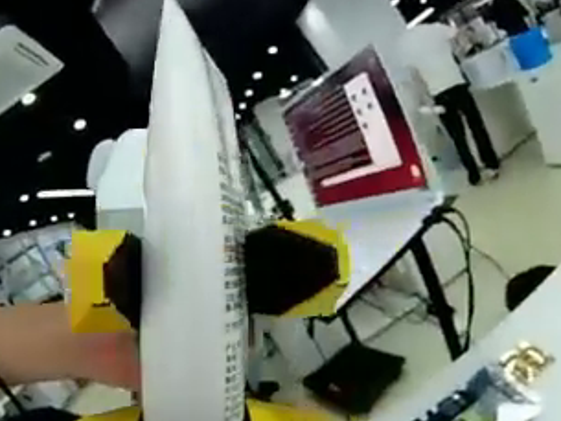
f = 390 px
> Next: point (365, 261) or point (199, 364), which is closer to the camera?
Point (199, 364).
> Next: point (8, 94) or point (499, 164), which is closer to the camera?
Point (8, 94).
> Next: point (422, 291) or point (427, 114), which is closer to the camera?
Point (422, 291).
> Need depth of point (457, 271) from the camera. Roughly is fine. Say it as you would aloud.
Two hundred eight centimetres.
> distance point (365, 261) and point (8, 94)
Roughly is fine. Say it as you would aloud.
Two hundred eighty-three centimetres.
